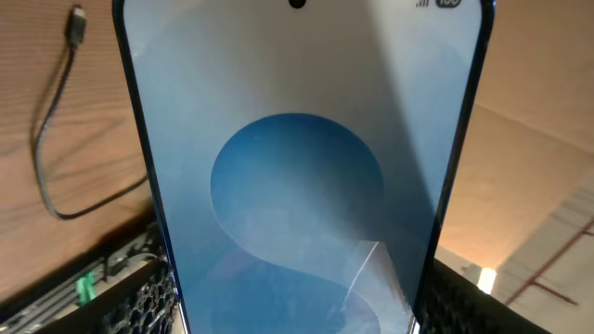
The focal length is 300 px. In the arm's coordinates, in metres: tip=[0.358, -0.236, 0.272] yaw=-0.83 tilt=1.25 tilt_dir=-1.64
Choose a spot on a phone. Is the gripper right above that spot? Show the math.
Phone: pixel (303, 96)
Where the gripper would land: (296, 273)
Offset right in the image: about 0.034 m
Offset up in the image: about 0.042 m
Image right, in the arm's axes = (cos(yaw), sin(yaw)) = (cos(-0.83), sin(-0.83)) = (0.675, -0.738)
Image up, in the arm's axes = (-sin(yaw), cos(yaw)) = (0.738, 0.675)
Move = offset right * image right + offset up * image up = 0.034 * (0.675, -0.738) + 0.042 * (0.738, 0.675) = (0.054, 0.003) m
Target = tip + move = (0.358, -0.236) + (0.054, 0.003) = (0.412, -0.233) m
Length of the move = sqrt(0.054^2 + 0.003^2) = 0.054 m
Lined up (within 0.02 m)? 0.054 >= 0.02, so no
